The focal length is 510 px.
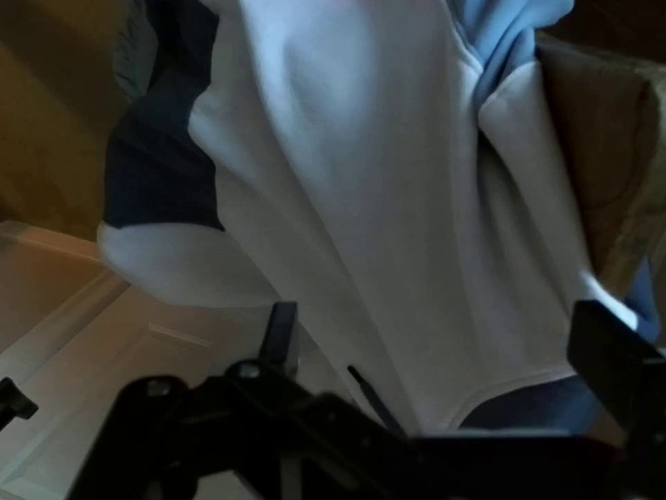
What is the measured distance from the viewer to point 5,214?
1.823 meters

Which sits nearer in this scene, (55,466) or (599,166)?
(599,166)

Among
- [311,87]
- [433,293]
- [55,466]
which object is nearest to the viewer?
[433,293]

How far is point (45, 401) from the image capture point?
1.230m

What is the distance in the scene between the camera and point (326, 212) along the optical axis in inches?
14.11

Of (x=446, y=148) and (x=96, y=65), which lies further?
(x=96, y=65)

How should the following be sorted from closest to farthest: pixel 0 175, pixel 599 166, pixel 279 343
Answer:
pixel 279 343, pixel 599 166, pixel 0 175

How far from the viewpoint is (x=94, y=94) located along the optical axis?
1.375 metres

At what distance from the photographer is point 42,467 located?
109.5 cm

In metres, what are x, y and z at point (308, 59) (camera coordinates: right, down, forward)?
(-0.018, -0.137, 0.367)

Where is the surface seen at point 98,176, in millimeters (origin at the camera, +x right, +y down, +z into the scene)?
(-705, -222, 1542)

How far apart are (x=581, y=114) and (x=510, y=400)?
0.488 feet

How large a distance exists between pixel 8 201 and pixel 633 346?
2.037 metres

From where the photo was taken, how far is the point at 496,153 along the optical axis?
0.247 meters

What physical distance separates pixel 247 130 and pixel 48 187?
149.9cm

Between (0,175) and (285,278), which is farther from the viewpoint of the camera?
(0,175)

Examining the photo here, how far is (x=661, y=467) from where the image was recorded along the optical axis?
0.075 metres

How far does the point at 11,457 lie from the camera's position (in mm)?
1114

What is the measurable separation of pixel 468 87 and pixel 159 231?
44.5 centimetres

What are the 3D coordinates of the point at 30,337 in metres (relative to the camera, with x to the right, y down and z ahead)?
(-0.801, 0.232, 1.363)

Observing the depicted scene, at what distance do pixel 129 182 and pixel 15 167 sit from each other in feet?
4.393

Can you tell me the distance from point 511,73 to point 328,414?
0.639 feet

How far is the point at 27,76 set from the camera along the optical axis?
1.426 metres
